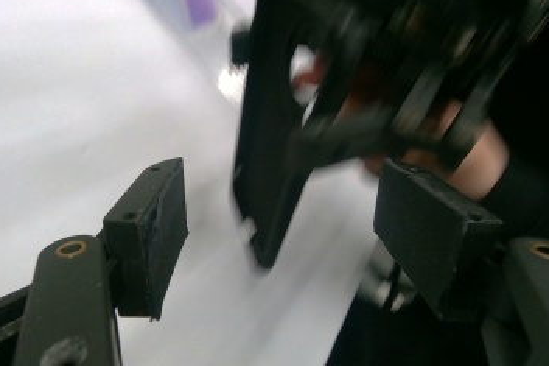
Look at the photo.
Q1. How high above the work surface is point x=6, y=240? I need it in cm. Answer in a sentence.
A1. It's 0.0 centimeters up.

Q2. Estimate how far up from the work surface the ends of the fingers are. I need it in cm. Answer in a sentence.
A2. I'd estimate 14.3 centimeters.

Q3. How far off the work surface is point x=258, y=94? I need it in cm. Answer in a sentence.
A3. Its height is 11.9 centimeters.

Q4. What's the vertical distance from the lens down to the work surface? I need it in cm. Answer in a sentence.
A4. It's 21.9 centimeters up.

